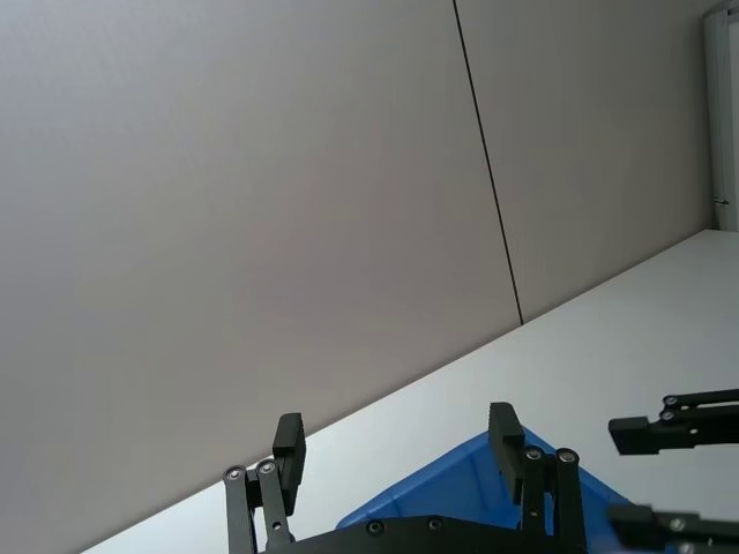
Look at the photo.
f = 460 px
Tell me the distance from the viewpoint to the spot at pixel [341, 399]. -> Approximately 23.7 inches.
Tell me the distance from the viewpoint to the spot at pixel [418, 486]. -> Approximately 14.2 inches.
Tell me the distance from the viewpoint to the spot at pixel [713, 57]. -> Approximately 27.9 inches.
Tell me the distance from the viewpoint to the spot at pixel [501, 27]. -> Approximately 23.4 inches.
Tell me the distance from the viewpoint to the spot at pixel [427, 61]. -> Approximately 22.3 inches.
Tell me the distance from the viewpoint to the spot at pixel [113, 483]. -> Approximately 20.0 inches.
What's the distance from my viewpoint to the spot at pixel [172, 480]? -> Approximately 21.0 inches.
